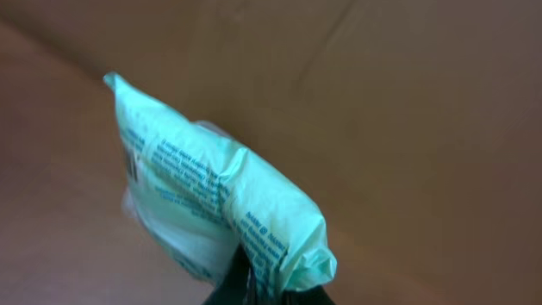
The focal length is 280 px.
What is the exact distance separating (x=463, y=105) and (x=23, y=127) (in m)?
0.55

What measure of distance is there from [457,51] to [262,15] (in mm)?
204

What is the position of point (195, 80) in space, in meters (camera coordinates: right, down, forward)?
(-0.112, -0.106, 0.410)

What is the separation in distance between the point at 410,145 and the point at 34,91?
0.53 metres

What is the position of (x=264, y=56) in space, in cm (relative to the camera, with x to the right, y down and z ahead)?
(-0.9, -11.9, 34.6)

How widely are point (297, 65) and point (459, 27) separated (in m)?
0.17

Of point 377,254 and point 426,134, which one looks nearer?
point 426,134

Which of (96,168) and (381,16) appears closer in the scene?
(381,16)

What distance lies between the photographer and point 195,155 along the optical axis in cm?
9.1

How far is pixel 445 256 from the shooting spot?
489mm

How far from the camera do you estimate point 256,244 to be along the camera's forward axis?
0.245 feet

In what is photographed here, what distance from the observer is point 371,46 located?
0.29 m

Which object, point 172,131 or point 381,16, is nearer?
point 172,131

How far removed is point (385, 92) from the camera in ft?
1.07

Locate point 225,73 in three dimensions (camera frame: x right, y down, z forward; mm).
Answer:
(-63, -109, 383)

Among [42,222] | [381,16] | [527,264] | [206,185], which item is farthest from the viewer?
[527,264]

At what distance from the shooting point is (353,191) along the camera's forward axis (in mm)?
457

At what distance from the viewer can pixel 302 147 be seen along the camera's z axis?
42.9 centimetres

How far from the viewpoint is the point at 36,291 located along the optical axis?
0.28m

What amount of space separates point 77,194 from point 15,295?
116 millimetres

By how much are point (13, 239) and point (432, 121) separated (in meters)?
0.49

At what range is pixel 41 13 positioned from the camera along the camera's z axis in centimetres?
42.0

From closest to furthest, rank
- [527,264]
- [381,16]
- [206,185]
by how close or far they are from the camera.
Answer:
[206,185] < [381,16] < [527,264]
